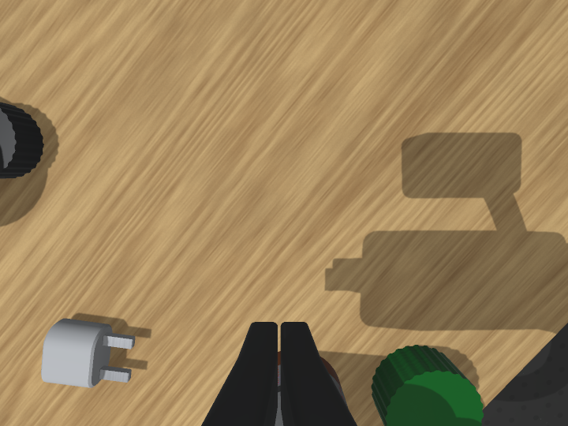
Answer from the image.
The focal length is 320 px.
Input: Need depth of the cap near (424, 390) from the camera.
1: 0.357 meters
2: 0.097 meters
3: 0.186 meters
Output: 3
Input: How far is the charger near (82, 353) from me, looking through this camera?
1: 0.677 meters
2: 0.350 meters
3: 1.307 meters
4: 0.181 meters
Output: 4
Input: What's the spatial distance between the charger near (82, 353) and the cap near (424, 390)?
1: 0.199 meters
2: 0.109 meters
Output: 1
Input: What distance separates the spot at pixel (128, 229) from the camera?
1: 0.078 meters
2: 0.196 meters
3: 0.124 meters
4: 0.050 meters
Output: 2
Input: Looking at this photo, what's the depth of the spot at pixel (368, 125)?
1: 0.193 meters
2: 0.378 meters
3: 0.051 meters
4: 0.099 meters
Output: 1
Input: From where this photo was taken, how far away is the spot at pixel (313, 329)?
1: 0.450 meters
2: 0.208 meters
Output: 2
